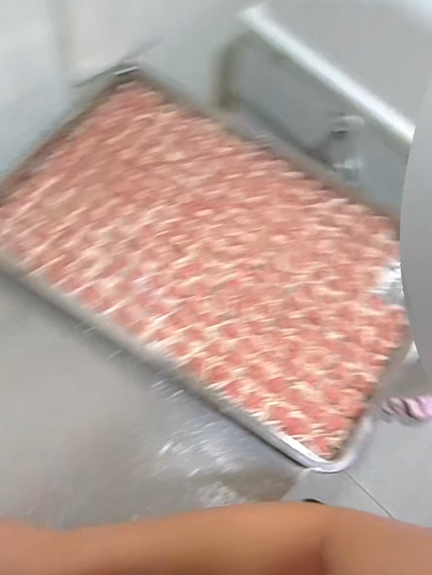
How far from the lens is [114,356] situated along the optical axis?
22.09 inches

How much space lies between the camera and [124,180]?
68.5 cm

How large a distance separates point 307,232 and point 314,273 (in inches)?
2.46

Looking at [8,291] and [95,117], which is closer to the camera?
[8,291]

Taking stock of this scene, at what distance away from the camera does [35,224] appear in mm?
627

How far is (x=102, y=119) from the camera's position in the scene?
73.6cm

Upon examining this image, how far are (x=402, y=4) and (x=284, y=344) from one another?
606 mm

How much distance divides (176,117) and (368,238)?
1.113ft

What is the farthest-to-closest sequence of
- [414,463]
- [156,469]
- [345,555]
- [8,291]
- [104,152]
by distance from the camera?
[414,463] → [104,152] → [8,291] → [156,469] → [345,555]

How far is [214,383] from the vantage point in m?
0.547

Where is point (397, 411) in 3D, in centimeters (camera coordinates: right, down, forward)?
(56.3, 39.4, 140.6)

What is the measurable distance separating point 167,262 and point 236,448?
264 mm

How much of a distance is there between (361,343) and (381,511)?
92.4 centimetres

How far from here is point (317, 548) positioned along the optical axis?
0.295 metres

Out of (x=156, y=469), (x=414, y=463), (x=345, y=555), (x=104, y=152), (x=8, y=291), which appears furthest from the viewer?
(x=414, y=463)

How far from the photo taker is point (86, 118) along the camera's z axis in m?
0.738

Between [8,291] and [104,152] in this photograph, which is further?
[104,152]

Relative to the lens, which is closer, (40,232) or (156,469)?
(156,469)

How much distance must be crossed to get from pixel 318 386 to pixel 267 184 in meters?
0.309

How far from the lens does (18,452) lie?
0.501m

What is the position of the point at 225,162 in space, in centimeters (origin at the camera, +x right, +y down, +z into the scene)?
(1.0, -17.5, 71.9)

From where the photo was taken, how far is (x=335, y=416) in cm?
54.5

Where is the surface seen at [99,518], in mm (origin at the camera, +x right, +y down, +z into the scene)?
(-134, 266, 472)
